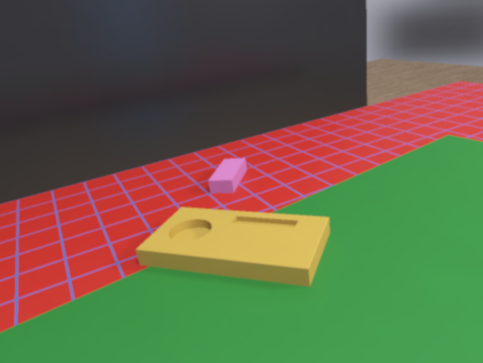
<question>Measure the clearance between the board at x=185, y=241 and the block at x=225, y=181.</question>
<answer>57 mm</answer>
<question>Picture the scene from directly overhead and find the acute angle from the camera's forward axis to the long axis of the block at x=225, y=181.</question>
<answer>17°</answer>
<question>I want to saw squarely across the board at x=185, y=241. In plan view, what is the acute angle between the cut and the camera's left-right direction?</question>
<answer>65°</answer>
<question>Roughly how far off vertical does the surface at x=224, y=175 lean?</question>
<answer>89°</answer>
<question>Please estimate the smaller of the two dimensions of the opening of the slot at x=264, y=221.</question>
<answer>11 mm</answer>
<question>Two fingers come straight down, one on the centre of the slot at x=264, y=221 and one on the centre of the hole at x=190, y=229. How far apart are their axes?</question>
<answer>57 mm</answer>
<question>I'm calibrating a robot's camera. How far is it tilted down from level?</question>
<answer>23°</answer>
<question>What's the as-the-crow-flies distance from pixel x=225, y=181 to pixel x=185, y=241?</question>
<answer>112 mm</answer>
